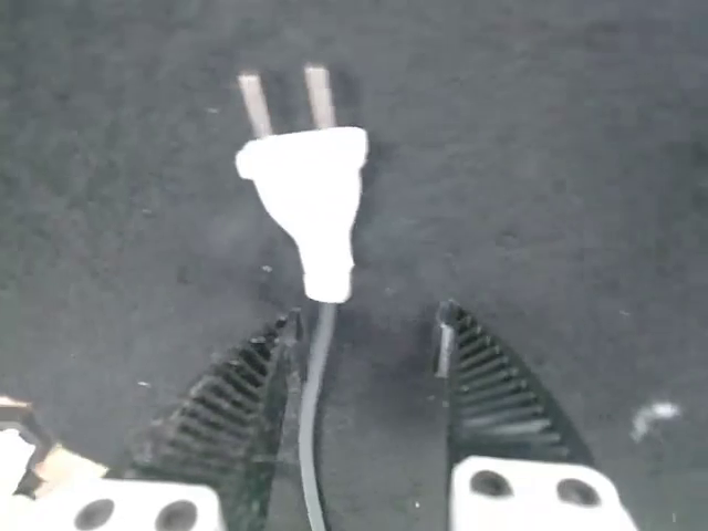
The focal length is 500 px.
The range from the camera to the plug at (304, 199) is 11.0 centimetres.
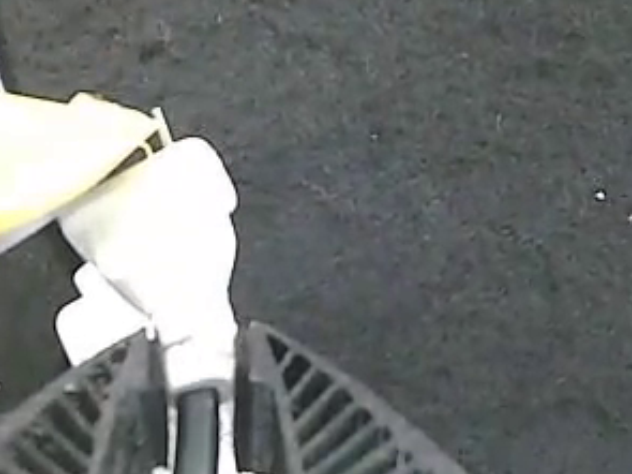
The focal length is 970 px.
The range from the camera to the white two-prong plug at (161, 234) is 12.5 centimetres.
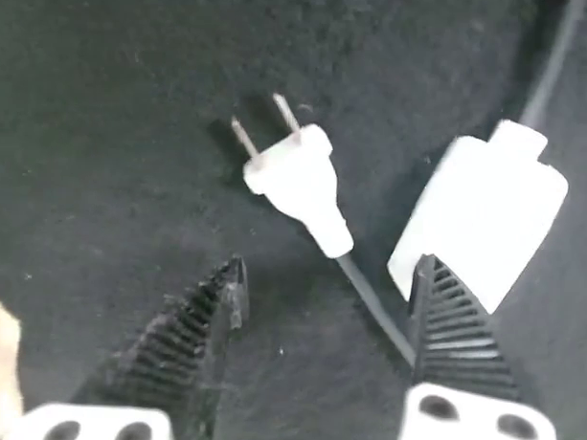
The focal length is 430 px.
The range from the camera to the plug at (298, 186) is 12.1 centimetres.
